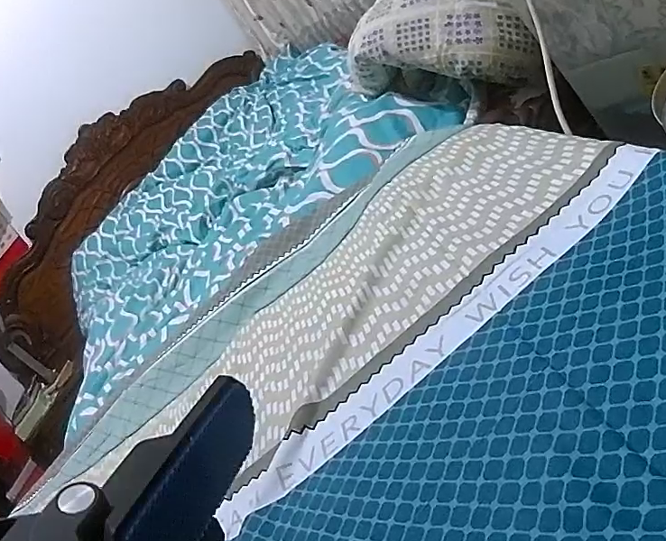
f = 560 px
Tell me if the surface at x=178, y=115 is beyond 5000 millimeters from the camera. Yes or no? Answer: No.
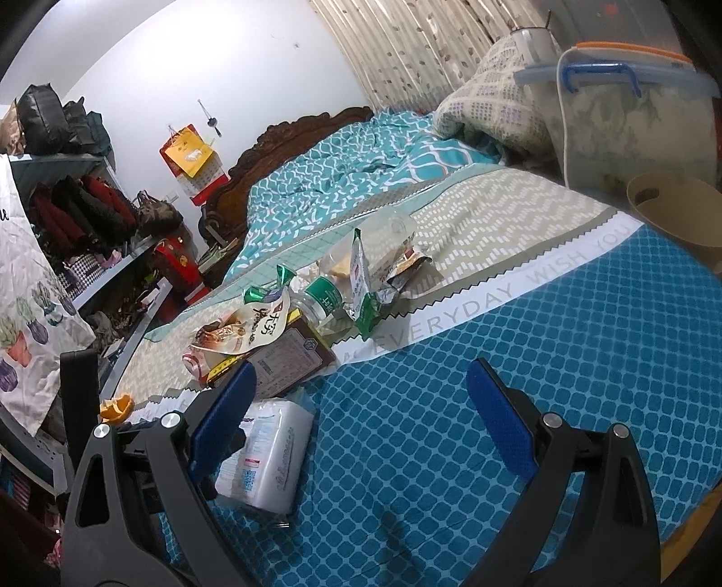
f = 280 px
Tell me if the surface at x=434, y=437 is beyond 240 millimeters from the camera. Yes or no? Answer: No.
